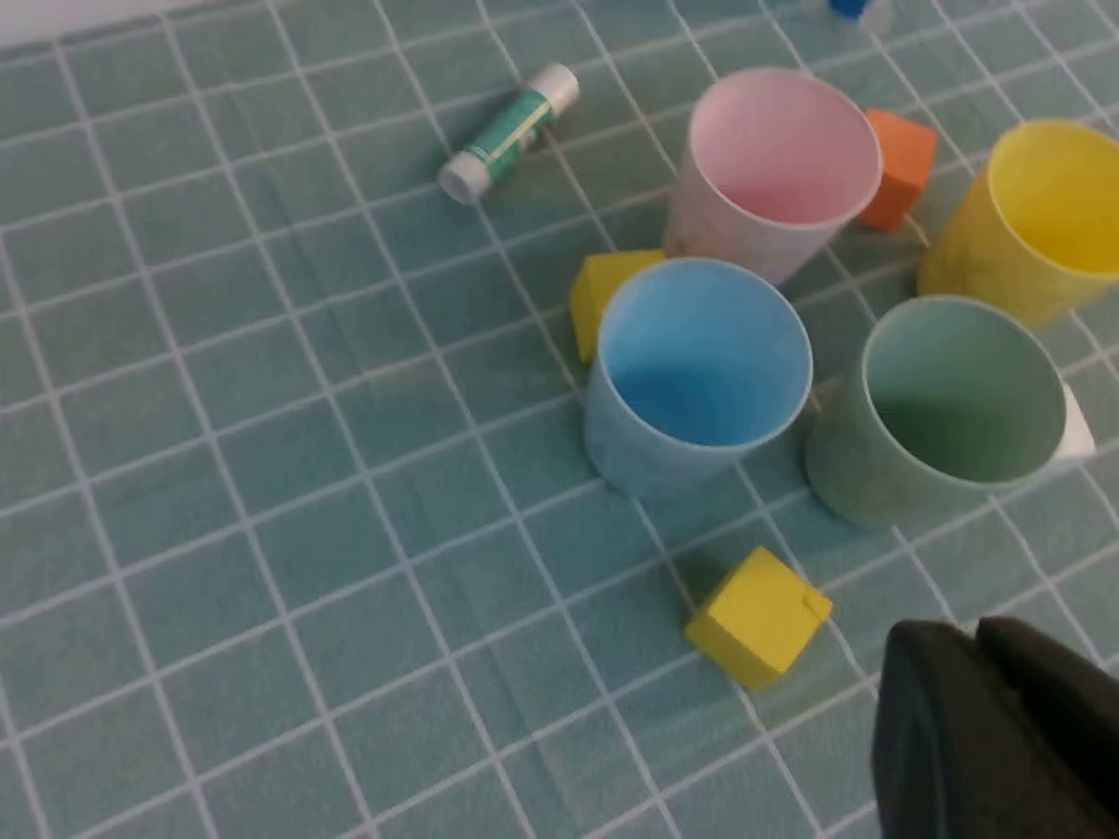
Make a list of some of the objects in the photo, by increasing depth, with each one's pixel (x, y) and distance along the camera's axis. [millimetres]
1. yellow cube: [763, 616]; 385 mm
2. blue cup: [700, 364]; 424 mm
3. yellow cube: [600, 277]; 428 mm
4. green cup: [948, 402]; 434 mm
5. pink cup: [773, 163]; 454 mm
6. yellow cup: [1034, 238]; 479 mm
7. orange block: [908, 149]; 487 mm
8. glue stick: [549, 93]; 490 mm

